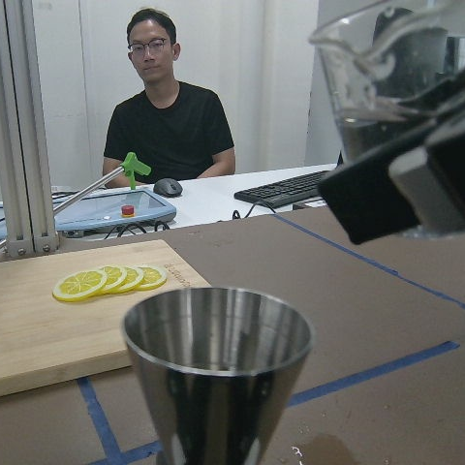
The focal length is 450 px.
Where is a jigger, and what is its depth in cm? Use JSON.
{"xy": [217, 354], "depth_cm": 14.7}
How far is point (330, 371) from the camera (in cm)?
37.9
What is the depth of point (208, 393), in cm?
10.0
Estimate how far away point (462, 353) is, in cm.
40.1
